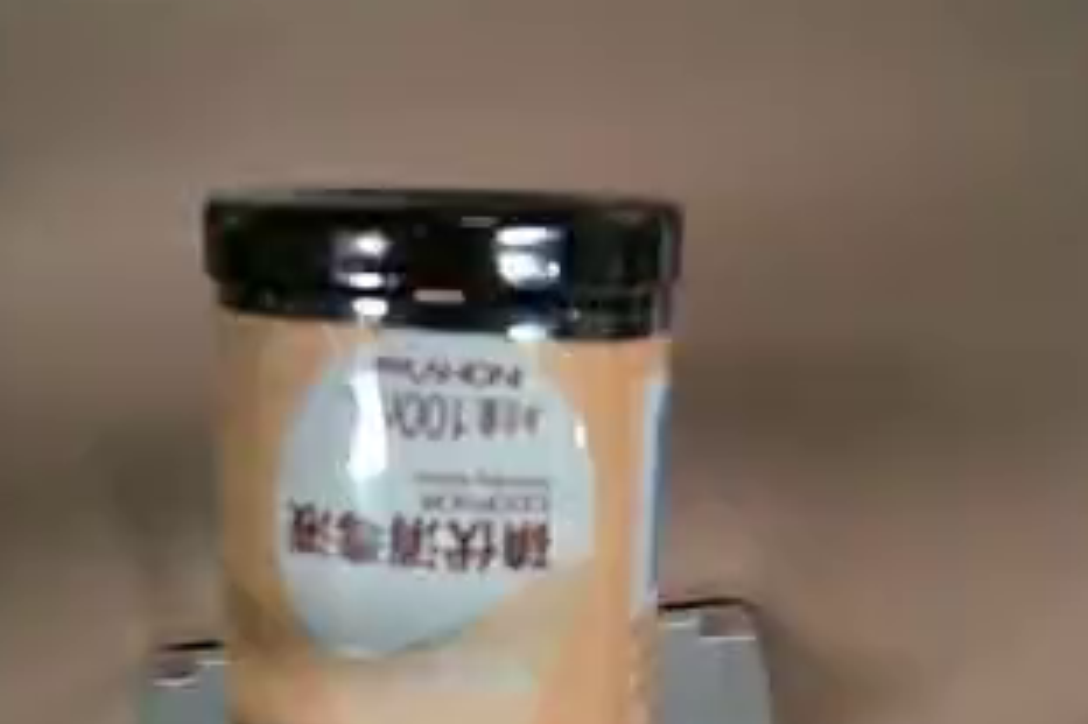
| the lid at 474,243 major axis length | 3.9 cm |
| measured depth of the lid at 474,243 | 10.5 cm |
